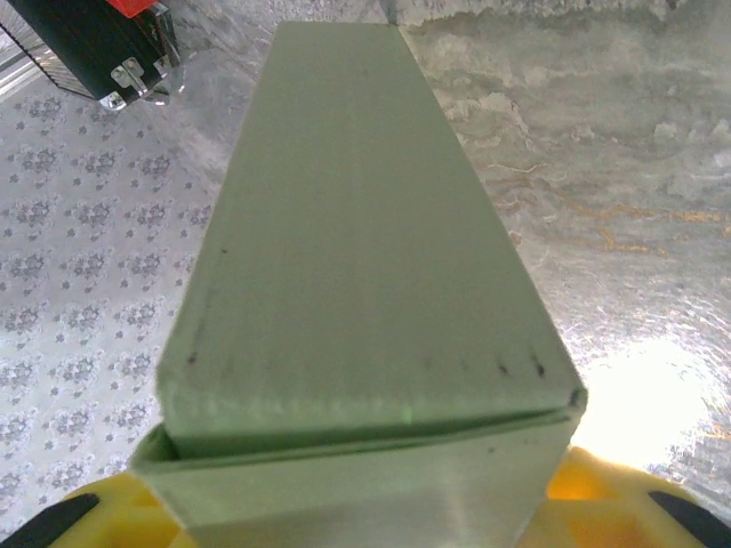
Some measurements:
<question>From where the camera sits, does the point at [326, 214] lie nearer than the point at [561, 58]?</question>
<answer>Yes</answer>
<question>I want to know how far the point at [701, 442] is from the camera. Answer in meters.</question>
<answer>0.203 m</answer>
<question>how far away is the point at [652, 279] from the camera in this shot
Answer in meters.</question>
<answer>0.151 m</answer>
